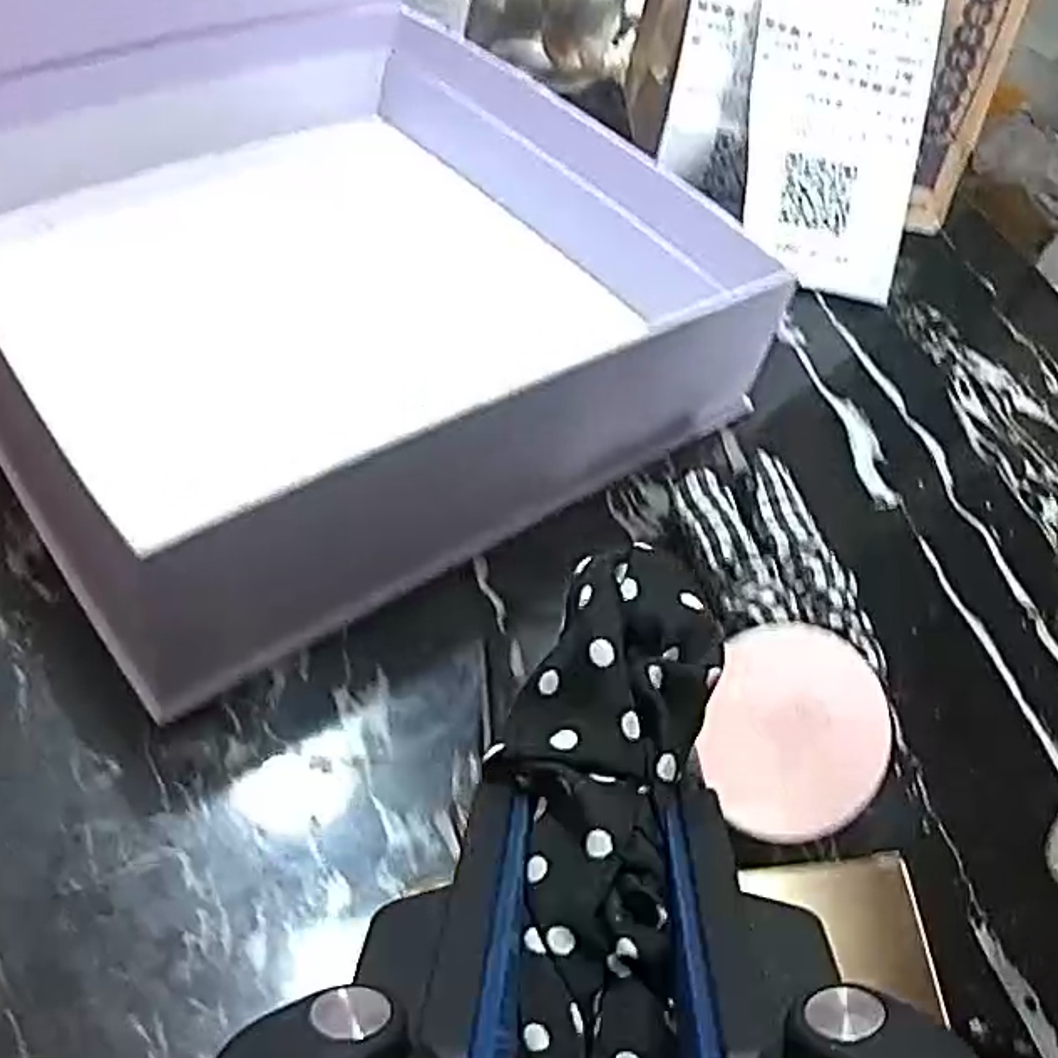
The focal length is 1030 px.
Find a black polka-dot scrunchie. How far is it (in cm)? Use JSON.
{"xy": [603, 729], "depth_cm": 11.8}
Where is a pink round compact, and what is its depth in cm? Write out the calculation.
Pixel: (799, 729)
Opposite edges: (765, 841), (829, 633)
Size in the image = √((829 - 765)² + (841 - 633)²) = 218 px
Physical size ≈ 5.1 cm
Distance = focal length × physical size / size in the image = 1030 × 5.1 / 218 = 24.1 cm
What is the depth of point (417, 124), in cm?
41.0
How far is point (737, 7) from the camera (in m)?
0.371
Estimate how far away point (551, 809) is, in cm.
11.4
